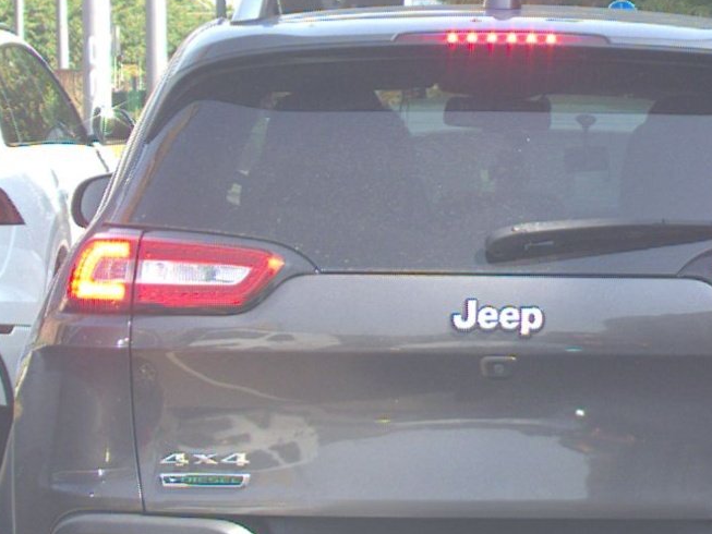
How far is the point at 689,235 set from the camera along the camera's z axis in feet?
21.0

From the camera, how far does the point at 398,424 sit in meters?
6.27

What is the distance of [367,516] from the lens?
20.8ft

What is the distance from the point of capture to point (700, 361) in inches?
245

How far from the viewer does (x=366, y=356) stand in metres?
6.31

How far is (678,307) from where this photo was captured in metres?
6.32

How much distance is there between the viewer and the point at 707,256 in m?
6.36
